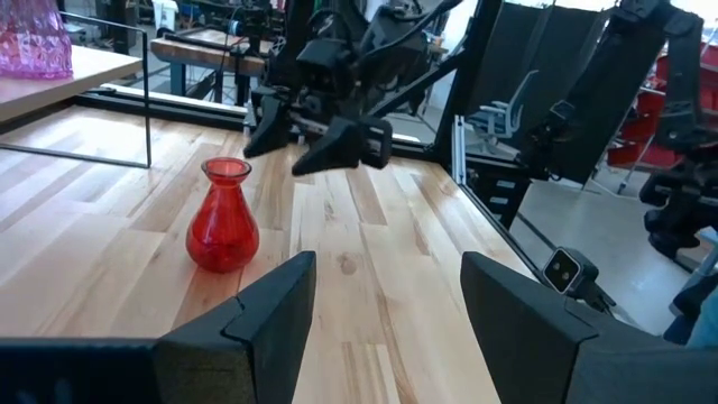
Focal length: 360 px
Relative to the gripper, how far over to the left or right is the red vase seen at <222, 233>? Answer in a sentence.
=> To be in line with the red vase seen at <222, 233>, the fingertips should slide 0.139 m left.
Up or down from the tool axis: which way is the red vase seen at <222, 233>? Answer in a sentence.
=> In the tool frame, pointing straight at the red vase seen at <222, 233> requires the gripper to move down.
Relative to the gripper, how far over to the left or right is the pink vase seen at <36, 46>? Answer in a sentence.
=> To be in line with the pink vase seen at <36, 46>, the fingertips should slide 0.268 m left.
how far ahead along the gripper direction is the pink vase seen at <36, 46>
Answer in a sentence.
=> To be level with the pink vase seen at <36, 46>, the gripper must still advance 0.213 m.
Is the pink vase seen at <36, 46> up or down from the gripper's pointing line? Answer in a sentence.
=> In the end effector's frame, the vertical direction toward the pink vase seen at <36, 46> is up.
